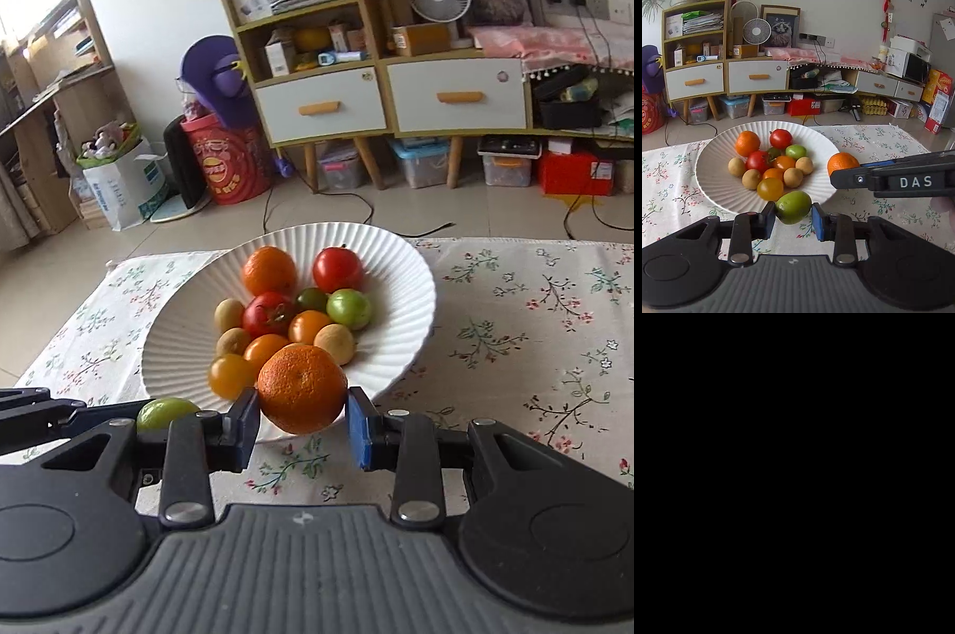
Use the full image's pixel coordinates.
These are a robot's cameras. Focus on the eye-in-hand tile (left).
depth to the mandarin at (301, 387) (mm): 127
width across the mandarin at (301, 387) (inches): 1.2
